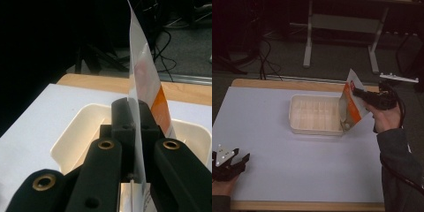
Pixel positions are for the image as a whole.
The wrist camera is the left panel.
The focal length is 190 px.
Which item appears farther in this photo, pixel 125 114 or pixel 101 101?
pixel 101 101

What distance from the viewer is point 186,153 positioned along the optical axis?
0.067m

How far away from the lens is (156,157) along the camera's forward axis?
0.071 metres

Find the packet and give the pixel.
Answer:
(140, 79)

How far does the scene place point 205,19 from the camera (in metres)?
1.723

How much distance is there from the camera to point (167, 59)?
156.9cm

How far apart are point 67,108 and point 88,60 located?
4.021ft

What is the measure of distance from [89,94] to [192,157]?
1.642ft

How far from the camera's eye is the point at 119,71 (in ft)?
5.521

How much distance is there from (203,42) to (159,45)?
14.34 inches

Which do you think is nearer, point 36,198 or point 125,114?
point 36,198

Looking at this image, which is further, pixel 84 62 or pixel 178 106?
pixel 84 62

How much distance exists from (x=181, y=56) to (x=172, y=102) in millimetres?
1265

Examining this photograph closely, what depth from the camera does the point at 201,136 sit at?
27.0 centimetres

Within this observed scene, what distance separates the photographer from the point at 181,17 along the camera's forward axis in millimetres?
1817

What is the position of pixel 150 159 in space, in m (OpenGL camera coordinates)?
(0.019, -0.023, -0.081)

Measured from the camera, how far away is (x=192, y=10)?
1.661 meters

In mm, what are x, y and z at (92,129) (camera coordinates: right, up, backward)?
(-27, -47, -387)
